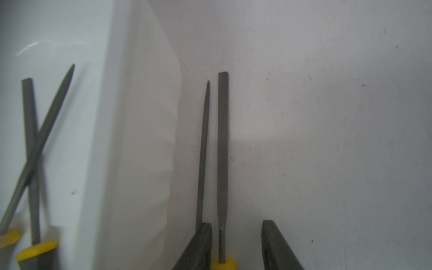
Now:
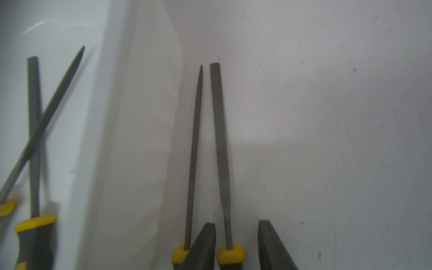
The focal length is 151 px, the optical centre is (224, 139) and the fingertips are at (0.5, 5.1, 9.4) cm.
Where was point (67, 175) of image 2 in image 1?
[68, 197]
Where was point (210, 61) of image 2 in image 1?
[218, 70]
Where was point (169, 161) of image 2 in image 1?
[175, 176]
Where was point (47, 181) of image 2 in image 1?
[47, 205]
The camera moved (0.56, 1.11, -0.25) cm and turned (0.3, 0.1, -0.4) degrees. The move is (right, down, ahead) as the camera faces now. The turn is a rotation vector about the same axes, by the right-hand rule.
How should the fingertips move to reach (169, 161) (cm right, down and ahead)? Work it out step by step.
In image 1: (175, 176)
Lens distortion: small
Corrected for the turn = (175, 176) rotated by (-0.3, -0.1, 0.4) degrees = (174, 177)
Shift in y = 177 - 161 = 16 px
Pixels from centre = 177 - 139 = 38 px
Depth = (focal length × move down - pixels from centre × move ahead) / shift = (151 × 1.11 - 38 × (-0.25)) / 16 = (167.61 - (-9.5)) / 16 = 177.11 / 16 = 11.1 cm
Right of the camera = (x - centre x) × depth / focal length = (169 - 224) × 11.1 / 151 = -4.0 cm
Down from the camera = (y - centre y) × depth / focal length = (161 - 139) × 11.1 / 151 = 1.6 cm
From the fingertips = (right, down, depth) - fingertips = (-4.0, 1.6, 11.1) - (0.5, 5.1, 9.4) = (-4.5, -3.5, 1.7) cm
Between the fingers? no
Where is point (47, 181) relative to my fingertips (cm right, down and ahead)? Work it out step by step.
In image 1: (47, 205)
Lens distortion: small, but non-square pixels can throw off triangulation
Depth by eye ≈ 11.1 cm
Right of the camera ≈ -13.1 cm
Down from the camera ≈ 2.9 cm
From the fingertips = (right, down, depth) - fingertips = (-13.1, 2.9, 11.1) - (0.5, 5.1, 9.4) = (-13.6, -2.2, 1.7) cm
Between the fingers? no
